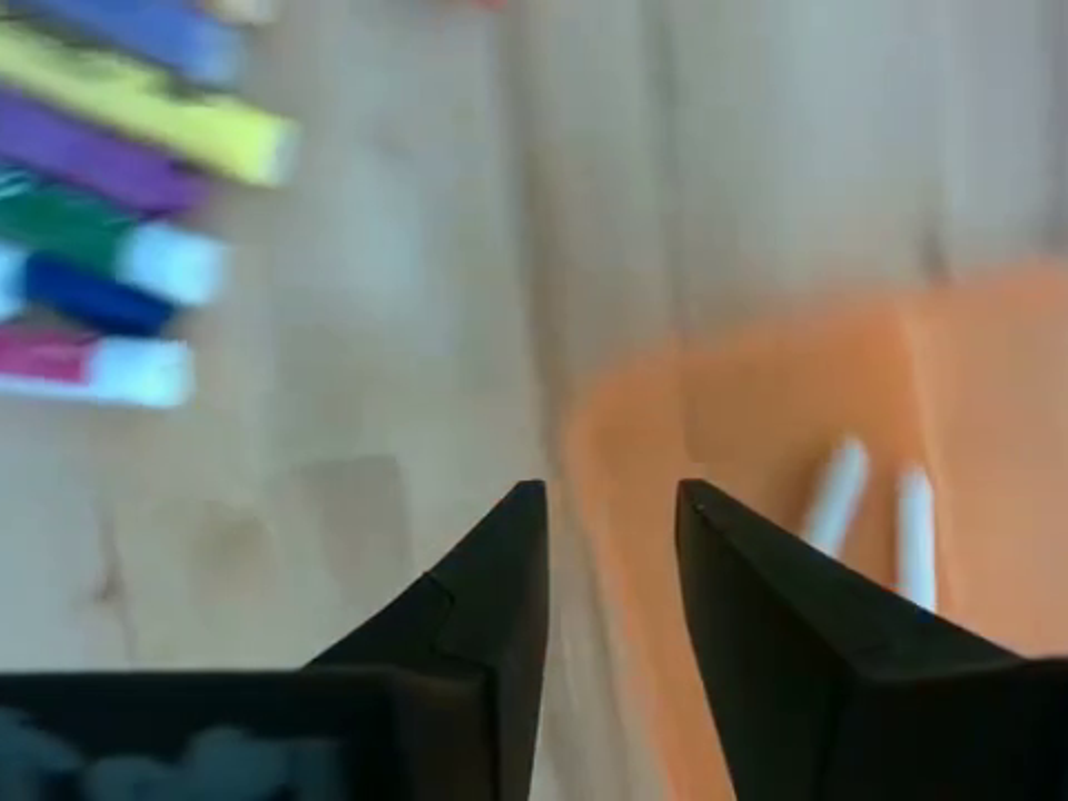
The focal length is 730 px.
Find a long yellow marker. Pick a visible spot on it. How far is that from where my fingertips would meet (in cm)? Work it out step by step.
Where the fingertips would meet: pixel (627, 521), depth ≈ 10.9 cm
Long yellow marker: pixel (232, 136), depth ≈ 18.8 cm
Ahead = object depth - fingertip depth = 18.8 - 10.9 = 7.9 cm
Right of the fingertips ≈ -9.5 cm
Down from the fingertips ≈ -8.6 cm
Total distance = sqrt(ahead^2 + right^2 + down^2) = sqrt(7.9^2 + (-9.5)^2 + (-8.6)^2) = 15.1 cm
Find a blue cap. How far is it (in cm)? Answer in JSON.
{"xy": [74, 290], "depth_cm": 19.2}
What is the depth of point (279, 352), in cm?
21.0
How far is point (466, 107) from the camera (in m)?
0.20
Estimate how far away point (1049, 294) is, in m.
0.23
